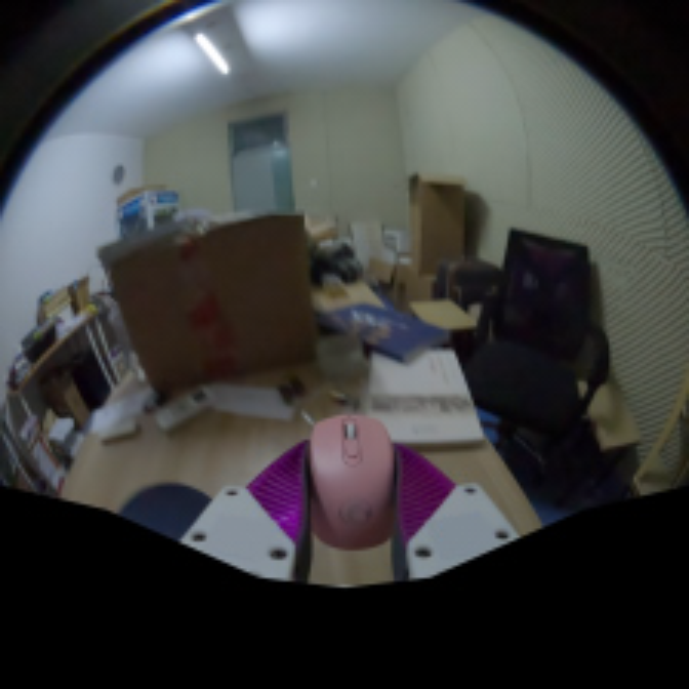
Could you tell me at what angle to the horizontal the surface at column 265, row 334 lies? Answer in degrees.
90
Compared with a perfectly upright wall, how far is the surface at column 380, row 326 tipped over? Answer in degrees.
84
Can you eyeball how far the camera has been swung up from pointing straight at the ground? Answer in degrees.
61
